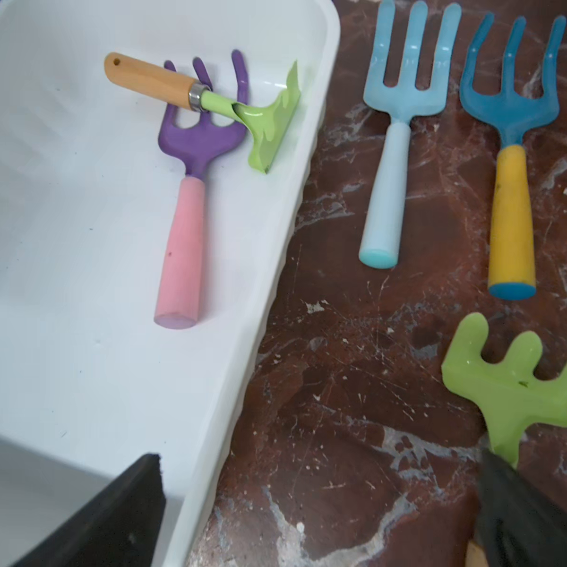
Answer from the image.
If a marble started at the yellow handle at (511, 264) and rolled straight toward the left edge of the photo, would it cross the photo's centre line?
yes
If y counts upward from the bottom of the image, does max(y of the light-blue hand fork at (400, 101), y of the yellow handle) equal the y of the light-blue hand fork at (400, 101)?
yes
If the image were spun a whole turn in its own plane, would the light-blue hand fork at (400, 101) lie to the left or right of the yellow handle?
left
If a line-scan sensor read this frame column by column starting from the right edge, which would it capture first, the light-blue hand fork at (400, 101) or the blue hand fork at (514, 113)?
the blue hand fork
If a curtain were drawn across the photo starting from the right edge, would the blue hand fork at (514, 113) be hidden before the centre is?
yes
